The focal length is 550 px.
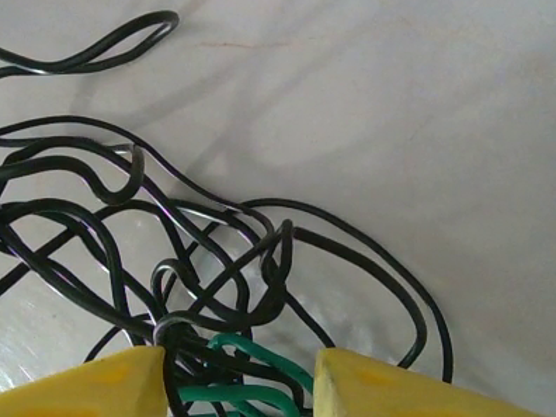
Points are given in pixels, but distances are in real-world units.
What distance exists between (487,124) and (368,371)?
5.5 centimetres

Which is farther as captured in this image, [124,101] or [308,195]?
[124,101]

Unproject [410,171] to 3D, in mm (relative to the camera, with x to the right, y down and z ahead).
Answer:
(28, -8, 118)

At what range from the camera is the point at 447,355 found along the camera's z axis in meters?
0.120

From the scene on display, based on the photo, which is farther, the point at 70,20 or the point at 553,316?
the point at 70,20

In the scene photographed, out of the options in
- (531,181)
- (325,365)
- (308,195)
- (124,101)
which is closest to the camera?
(325,365)

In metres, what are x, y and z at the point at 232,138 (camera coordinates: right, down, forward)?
(-0.012, -0.018, 0.137)

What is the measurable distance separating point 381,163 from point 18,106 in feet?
0.394

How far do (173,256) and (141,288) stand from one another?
0.013 m

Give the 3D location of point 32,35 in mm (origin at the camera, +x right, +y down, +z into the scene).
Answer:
(-77, -54, 164)

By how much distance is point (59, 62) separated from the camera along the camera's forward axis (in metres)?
0.158

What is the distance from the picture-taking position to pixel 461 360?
120mm

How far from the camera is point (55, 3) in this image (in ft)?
0.518

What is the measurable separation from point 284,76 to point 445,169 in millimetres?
42

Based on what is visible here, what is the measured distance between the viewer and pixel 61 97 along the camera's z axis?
162 millimetres

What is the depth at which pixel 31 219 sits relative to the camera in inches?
6.91

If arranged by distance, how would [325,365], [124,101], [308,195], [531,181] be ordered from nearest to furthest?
1. [325,365]
2. [531,181]
3. [308,195]
4. [124,101]

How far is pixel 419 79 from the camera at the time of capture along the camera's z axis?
0.375ft

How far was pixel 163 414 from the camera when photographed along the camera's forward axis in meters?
0.093

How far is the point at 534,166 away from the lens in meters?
0.108

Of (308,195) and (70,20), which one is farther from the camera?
(70,20)

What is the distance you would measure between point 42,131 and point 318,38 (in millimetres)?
96

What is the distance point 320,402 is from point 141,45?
0.101m
